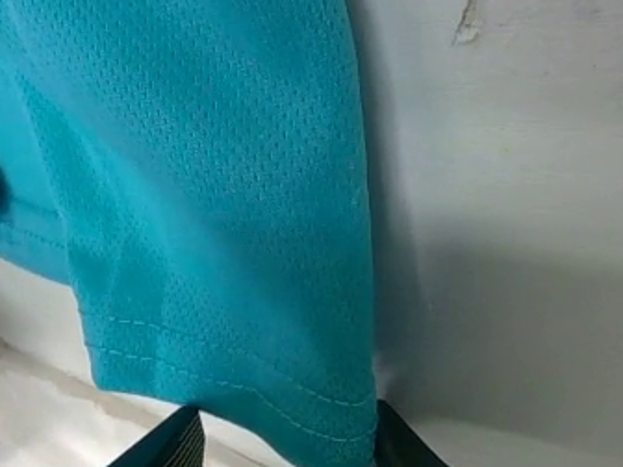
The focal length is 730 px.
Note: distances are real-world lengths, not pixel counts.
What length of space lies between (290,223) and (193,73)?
27 mm

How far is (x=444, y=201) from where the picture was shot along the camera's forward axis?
0.111m

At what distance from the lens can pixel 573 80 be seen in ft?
0.296

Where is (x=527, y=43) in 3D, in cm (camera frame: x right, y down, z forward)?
(2.6, -2.3, 9.2)

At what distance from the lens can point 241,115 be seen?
0.374ft

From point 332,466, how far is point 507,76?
0.245 feet

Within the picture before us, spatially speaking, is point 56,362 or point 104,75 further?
point 56,362

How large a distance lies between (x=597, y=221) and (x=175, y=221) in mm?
70

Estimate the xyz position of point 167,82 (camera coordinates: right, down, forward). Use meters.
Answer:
(-0.022, -0.023, 0.117)

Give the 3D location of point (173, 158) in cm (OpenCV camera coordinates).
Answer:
(-2.3, -1.2, 12.1)

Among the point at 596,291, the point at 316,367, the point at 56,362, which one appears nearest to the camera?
the point at 596,291

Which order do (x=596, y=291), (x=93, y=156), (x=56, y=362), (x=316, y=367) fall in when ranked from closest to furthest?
(x=596, y=291)
(x=316, y=367)
(x=93, y=156)
(x=56, y=362)

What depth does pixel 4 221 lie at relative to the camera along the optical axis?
0.205 m

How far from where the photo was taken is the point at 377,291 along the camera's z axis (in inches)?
5.11

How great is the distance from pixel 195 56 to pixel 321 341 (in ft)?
0.163

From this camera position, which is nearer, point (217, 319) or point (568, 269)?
point (568, 269)

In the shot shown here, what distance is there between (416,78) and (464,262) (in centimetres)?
2.9

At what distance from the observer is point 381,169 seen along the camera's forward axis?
11.7 centimetres

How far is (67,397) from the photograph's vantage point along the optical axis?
259 millimetres

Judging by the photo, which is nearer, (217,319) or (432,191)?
(432,191)

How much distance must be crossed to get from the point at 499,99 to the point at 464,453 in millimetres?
69

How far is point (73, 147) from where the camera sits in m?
0.150

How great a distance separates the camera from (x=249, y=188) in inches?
4.64
